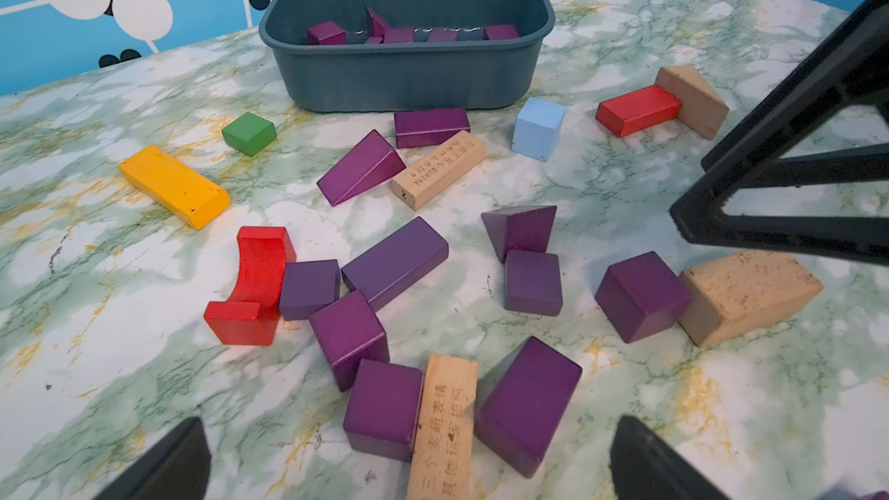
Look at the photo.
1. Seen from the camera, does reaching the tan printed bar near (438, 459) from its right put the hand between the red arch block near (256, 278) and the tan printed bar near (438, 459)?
No.
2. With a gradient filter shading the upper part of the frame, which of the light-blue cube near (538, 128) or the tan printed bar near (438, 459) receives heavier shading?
The light-blue cube.
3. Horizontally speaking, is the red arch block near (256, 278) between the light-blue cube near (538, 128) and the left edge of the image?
Yes.
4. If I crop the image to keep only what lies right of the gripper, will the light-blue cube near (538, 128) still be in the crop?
Yes.
